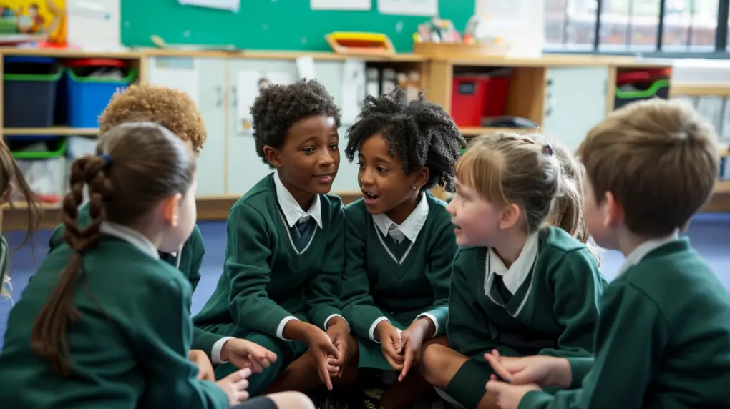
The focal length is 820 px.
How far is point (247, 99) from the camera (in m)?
3.963
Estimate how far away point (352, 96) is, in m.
4.117
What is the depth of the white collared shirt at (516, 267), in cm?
154.6
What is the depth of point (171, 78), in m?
3.830
